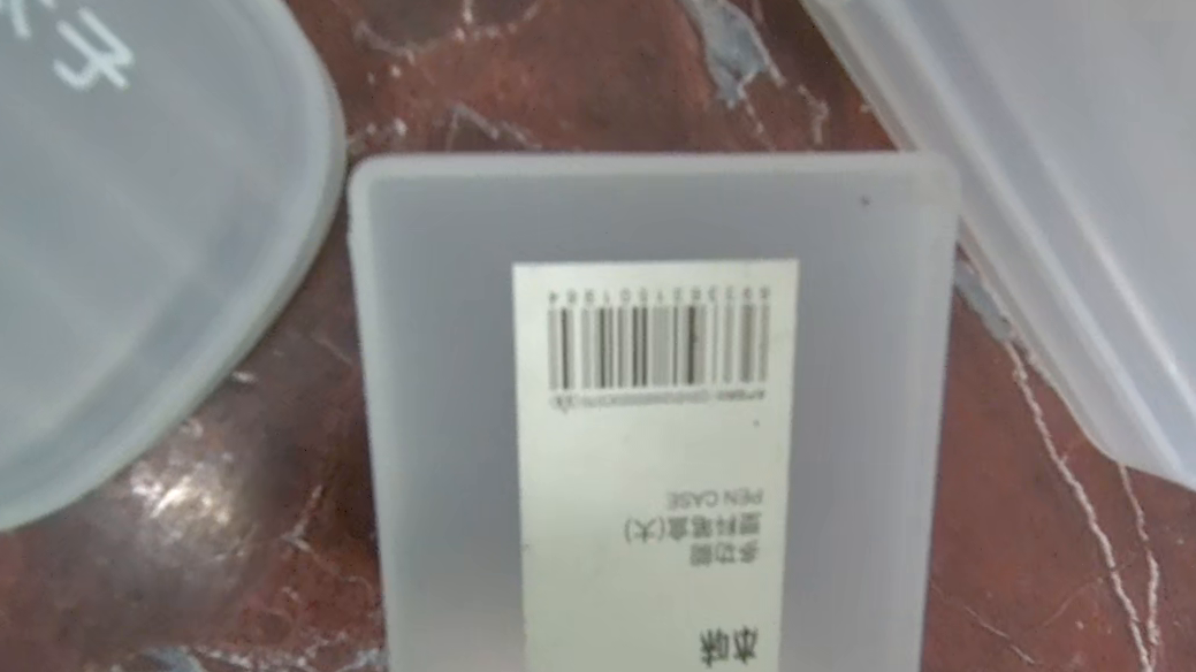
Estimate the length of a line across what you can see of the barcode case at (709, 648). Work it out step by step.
Physical size ≈ 7.1 cm
Opposite edges: (389, 648), (920, 648)
Apparent size = 920 − 389 = 531 px
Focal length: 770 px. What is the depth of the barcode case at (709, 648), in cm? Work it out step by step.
Distance from the camera = focal length × physical size ÷ apparent size = 770 × 7.1 ÷ 531 = 10.3 cm
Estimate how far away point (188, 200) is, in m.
0.089
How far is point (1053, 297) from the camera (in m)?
0.108
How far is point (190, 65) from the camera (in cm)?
8.6
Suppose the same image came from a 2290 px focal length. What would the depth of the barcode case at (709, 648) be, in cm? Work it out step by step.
Distance from the camera = focal length × physical size ÷ apparent size = 2290 × 7.1 ÷ 531 = 30.6 cm
